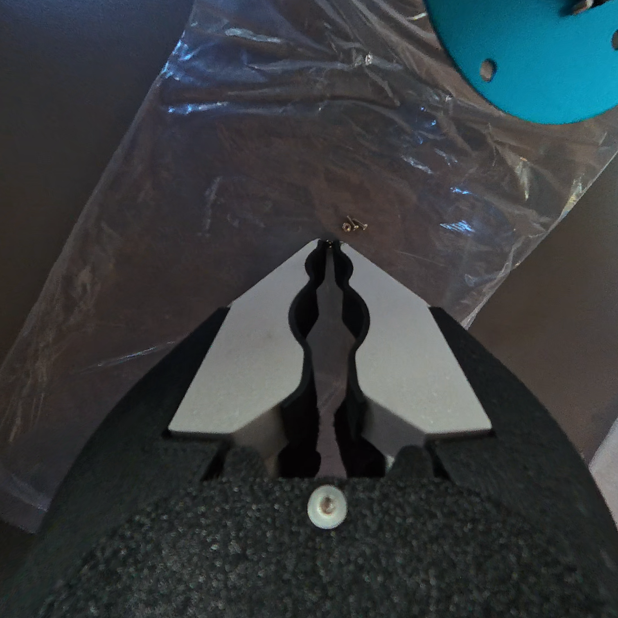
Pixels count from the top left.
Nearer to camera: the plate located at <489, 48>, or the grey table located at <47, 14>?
The plate is closest.

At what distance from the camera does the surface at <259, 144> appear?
Approximately 5.4 inches.

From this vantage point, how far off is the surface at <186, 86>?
5.1 inches.

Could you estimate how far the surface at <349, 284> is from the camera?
Estimated at 4.1 inches.

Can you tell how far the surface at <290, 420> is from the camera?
It's about 2.9 inches away.

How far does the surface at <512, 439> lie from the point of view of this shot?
Maybe 2.4 inches.

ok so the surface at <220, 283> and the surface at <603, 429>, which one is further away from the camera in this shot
Looks like the surface at <603, 429>.

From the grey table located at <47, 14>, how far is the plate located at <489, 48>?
I get 6.2 inches.

